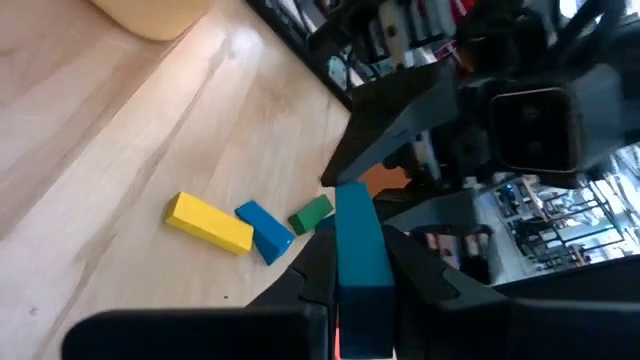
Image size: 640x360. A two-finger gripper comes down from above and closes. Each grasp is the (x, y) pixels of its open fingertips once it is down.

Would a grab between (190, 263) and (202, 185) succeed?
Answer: Yes

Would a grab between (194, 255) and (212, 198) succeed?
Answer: Yes

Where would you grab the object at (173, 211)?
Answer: [[199, 253], [214, 202]]

